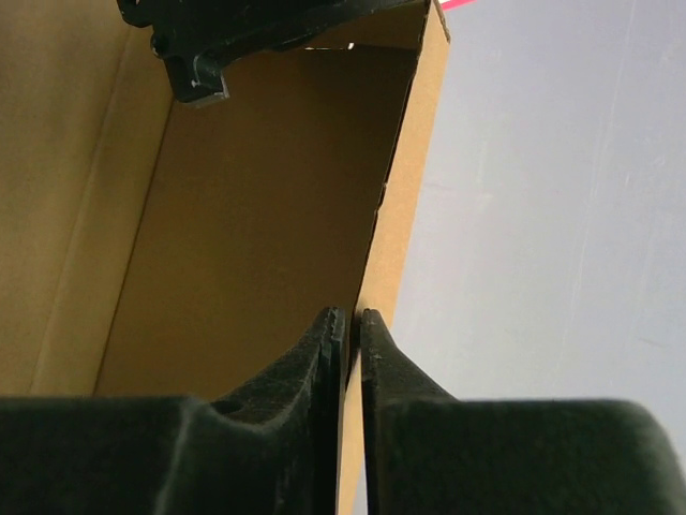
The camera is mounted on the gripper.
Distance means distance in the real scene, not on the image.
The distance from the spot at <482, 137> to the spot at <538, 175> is 0.078 m.
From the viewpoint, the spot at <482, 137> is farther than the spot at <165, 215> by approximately 0.348 m.
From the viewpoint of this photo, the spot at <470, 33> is 0.535 m away.
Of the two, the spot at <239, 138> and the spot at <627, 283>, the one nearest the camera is the spot at <239, 138>.
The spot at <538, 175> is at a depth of 0.520 m.
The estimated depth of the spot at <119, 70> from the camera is 0.176 m.
